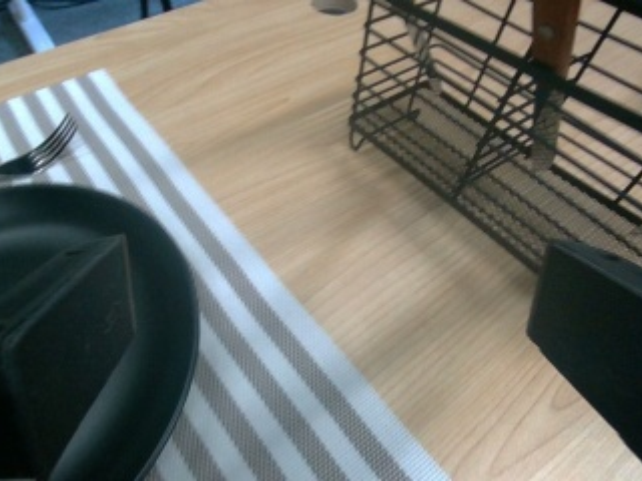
Where in the image can you see a dark plate? Not visible? Then just say 'n/a'.
Answer: (157, 271)
What distance separates point (41, 125) from the camera in millimeters? Tell me briefly.
Answer: Maybe 328mm.
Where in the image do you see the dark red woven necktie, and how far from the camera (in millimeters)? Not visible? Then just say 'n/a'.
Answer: n/a
Where in the image do you see a fork, and how far from the camera (in millimeters)? Not visible? Then just say 'n/a'.
Answer: (17, 165), 296mm
